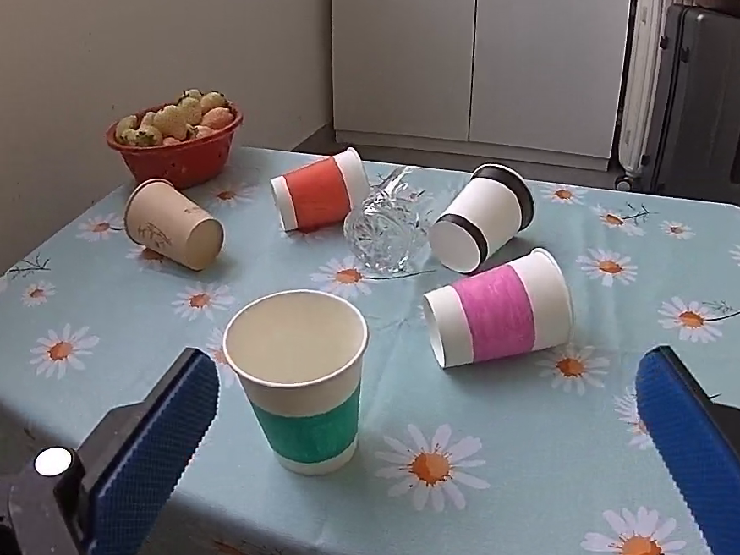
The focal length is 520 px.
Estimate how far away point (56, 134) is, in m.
0.733
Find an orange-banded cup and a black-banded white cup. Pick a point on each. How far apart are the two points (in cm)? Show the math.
Orange-banded cup: at (318, 189), depth ≈ 50.8 cm
Black-banded white cup: at (483, 217), depth ≈ 45.7 cm
Difference in the image plane ≈ 15.9 cm
Depth difference = 50.8 - 45.7 = 5.1 cm
Total distance = √(difference in the image plane² + depth difference²) = √(15.9² + 5.1²) = 16.7 cm
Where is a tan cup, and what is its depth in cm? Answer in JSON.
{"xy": [174, 226], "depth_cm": 43.5}
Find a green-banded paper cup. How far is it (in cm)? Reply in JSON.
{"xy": [304, 391], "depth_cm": 22.9}
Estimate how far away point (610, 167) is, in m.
1.752
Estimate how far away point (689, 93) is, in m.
1.114
